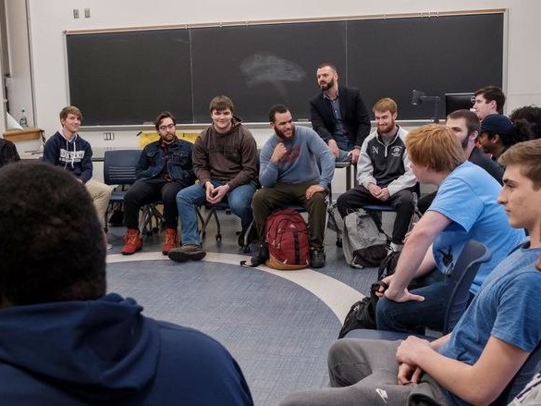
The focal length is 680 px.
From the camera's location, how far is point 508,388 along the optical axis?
179 cm

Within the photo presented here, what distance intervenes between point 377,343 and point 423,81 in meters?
5.94

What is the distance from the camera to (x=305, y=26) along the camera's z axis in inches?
316

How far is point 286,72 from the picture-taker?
8.12m

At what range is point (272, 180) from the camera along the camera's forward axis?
5.78 meters

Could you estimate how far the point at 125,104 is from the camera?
859cm

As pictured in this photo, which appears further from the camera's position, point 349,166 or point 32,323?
point 349,166

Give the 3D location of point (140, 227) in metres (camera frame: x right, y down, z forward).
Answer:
(-1.22, 0.23, 6.38)

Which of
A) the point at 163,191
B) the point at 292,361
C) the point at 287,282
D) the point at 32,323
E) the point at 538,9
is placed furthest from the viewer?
the point at 538,9

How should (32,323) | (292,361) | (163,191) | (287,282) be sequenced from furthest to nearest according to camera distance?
(163,191), (287,282), (292,361), (32,323)

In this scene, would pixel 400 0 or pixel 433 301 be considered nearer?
pixel 433 301

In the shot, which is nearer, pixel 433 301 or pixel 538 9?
pixel 433 301

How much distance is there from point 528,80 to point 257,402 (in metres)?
5.83

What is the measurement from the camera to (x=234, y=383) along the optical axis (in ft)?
3.71

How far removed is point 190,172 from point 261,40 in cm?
244

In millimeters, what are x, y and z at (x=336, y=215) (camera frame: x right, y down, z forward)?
(721, 132, 7544)

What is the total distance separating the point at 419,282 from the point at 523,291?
4.56 ft

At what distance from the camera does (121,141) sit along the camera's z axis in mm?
8685

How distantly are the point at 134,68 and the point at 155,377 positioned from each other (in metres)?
7.86

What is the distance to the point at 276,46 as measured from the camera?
319 inches

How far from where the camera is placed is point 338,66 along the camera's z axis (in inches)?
314

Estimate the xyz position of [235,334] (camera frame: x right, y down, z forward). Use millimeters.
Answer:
(-206, 768, 3993)

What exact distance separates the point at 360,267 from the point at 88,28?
5.14 meters
